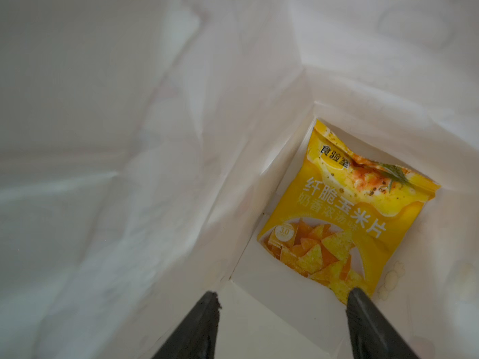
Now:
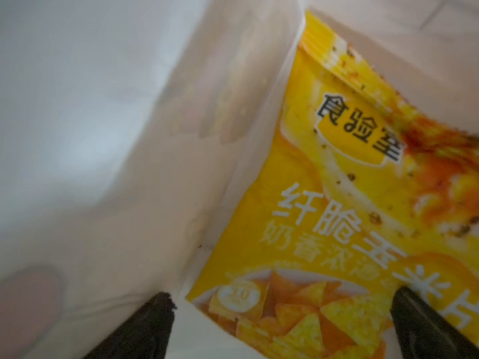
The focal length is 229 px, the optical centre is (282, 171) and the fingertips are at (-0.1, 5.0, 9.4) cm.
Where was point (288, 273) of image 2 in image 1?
[307, 219]
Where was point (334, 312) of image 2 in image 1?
[327, 242]
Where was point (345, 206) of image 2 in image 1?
[330, 187]
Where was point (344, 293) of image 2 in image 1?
[332, 231]
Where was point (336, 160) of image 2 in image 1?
[327, 168]
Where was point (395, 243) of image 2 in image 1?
[349, 200]
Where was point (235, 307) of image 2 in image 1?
[282, 238]
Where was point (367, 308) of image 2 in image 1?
[342, 239]
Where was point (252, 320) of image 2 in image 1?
[288, 247]
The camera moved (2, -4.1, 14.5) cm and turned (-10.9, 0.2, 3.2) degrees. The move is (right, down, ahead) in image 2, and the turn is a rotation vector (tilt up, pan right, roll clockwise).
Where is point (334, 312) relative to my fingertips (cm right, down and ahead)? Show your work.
Same point in image 1: (327, 242)
Lens distortion: small
Without the rotation = (327, 242) rotated by (10.9, -0.2, -3.2) degrees = (327, 194)
Shift in y = 194 - 312 = -118 px
Pixels from centre = 194 - 171 = 23 px
Depth = (focal length × move down - pixels from centre × move ahead) / shift = (229 × (-4.1) - 23 × 14.5) / (-118) = (-938.9 - 333.5) / (-118) = -1272.4 / (-118) = 10.8 cm
Right of the camera ≈ 2.5 cm
Down from the camera ≈ 6.3 cm
Offset = (right, down, depth) - fingertips = (2.5, 6.3, 10.8) - (-0.1, 5.0, 9.4) = (2.6, 1.3, 1.4) cm
Between the fingers? maybe
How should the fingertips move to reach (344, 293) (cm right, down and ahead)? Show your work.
Same point in image 1: (332, 231)
Lens distortion: small
Without the rotation = (332, 231) rotated by (10.9, -0.2, -3.2) degrees = (332, 183)
Shift in y = 183 - 293 = -110 px
Pixels from centre = 183 - 171 = 12 px
Depth = (focal length × move down - pixels from centre × move ahead) / shift = (229 × (-4.1) - 12 × 14.5) / (-110) = (-938.9 - 174) / (-110) = -1112.9 / (-110) = 10.1 cm
Right of the camera ≈ 2.7 cm
Down from the camera ≈ 5.1 cm
Offset = (right, down, depth) - fingertips = (2.7, 5.1, 10.1) - (-0.1, 5.0, 9.4) = (2.8, 0.1, 0.7) cm
Between the fingers? maybe
